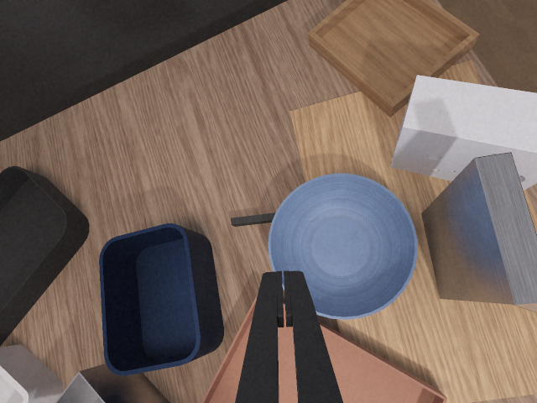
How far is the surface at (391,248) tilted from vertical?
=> Around 48°.
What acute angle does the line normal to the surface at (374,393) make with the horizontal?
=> Around 90°.
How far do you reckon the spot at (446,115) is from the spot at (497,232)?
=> Around 0.149 meters.
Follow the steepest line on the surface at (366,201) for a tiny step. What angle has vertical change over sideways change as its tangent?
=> Around 45°.
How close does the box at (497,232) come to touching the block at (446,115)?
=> Around 0.041 meters.
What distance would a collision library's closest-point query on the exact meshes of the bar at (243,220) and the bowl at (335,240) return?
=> Around 0.020 meters.
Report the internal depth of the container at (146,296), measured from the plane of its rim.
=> Around 0.073 meters.
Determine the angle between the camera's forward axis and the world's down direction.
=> Around 19°.
